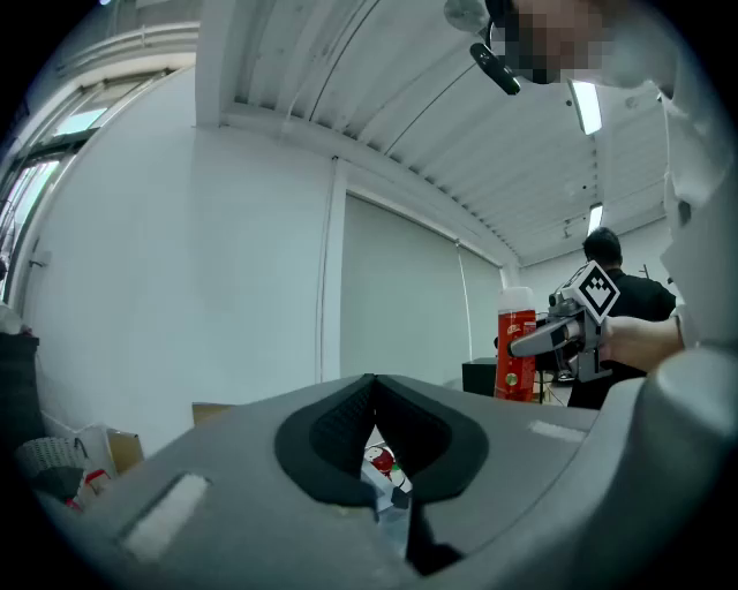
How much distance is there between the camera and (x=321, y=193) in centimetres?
111.0

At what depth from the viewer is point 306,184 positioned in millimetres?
1060

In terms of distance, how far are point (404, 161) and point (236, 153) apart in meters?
1.504

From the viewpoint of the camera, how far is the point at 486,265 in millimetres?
2836

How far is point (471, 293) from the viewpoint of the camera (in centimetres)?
224.1

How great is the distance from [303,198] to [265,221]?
0.313 m

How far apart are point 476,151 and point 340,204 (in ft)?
4.945

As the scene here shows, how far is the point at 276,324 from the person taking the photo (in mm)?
783

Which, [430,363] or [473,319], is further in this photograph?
[473,319]

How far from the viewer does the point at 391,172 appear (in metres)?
1.478

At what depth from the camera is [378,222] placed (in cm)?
159.1

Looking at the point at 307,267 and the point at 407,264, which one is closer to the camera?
the point at 307,267

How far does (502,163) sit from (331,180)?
1.792m

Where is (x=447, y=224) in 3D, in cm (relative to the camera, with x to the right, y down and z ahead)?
(100.8, -89.5, 206.7)

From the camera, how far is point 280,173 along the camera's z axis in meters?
0.970

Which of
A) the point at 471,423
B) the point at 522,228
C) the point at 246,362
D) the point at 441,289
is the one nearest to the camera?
the point at 471,423

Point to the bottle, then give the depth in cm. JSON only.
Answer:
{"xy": [516, 322], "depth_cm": 20.6}

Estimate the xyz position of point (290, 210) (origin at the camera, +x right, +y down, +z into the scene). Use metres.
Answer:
(-0.493, -0.508, 0.957)
